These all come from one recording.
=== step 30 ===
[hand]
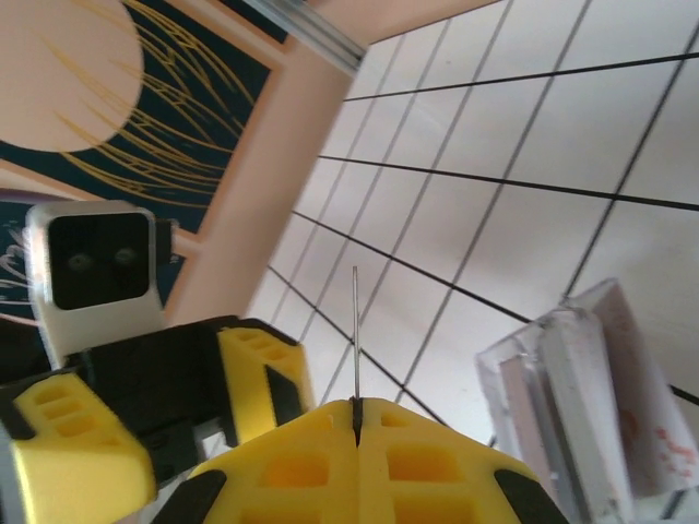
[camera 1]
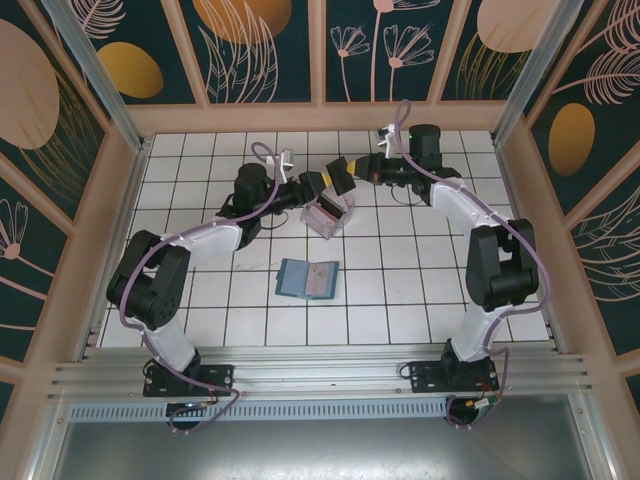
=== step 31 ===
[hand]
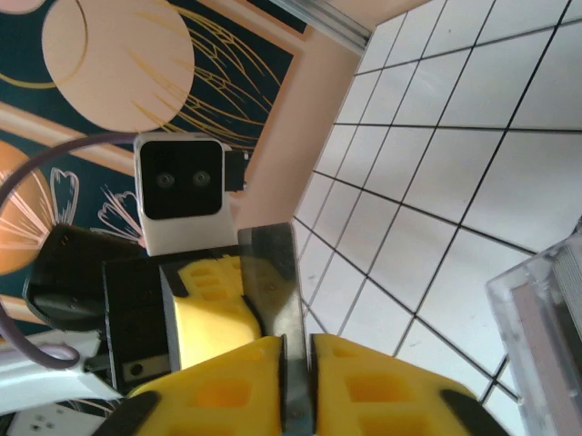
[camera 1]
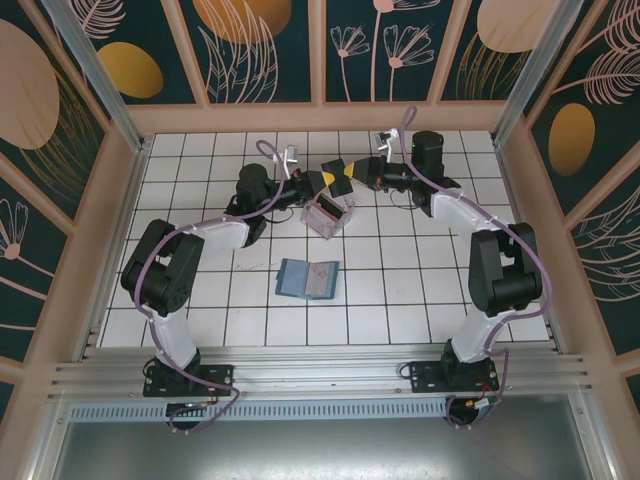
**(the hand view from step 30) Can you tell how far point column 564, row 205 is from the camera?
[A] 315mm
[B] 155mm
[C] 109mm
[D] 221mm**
[A]

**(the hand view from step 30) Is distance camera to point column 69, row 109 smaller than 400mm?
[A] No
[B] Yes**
[A]

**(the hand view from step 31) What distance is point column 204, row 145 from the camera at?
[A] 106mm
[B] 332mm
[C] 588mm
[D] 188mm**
[D]

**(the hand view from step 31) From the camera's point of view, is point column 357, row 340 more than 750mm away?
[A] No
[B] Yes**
[A]

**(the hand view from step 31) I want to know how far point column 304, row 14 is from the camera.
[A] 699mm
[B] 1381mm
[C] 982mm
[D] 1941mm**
[A]

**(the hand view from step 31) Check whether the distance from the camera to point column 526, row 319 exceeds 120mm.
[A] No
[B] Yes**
[B]

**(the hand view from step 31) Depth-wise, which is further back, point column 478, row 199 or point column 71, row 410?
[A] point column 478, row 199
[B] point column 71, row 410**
[B]

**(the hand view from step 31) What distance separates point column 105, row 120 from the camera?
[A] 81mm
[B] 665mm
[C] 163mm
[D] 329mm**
[B]

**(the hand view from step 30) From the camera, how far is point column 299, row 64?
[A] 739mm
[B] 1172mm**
[A]

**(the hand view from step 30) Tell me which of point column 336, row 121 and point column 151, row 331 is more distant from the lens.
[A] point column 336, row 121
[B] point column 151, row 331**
[A]

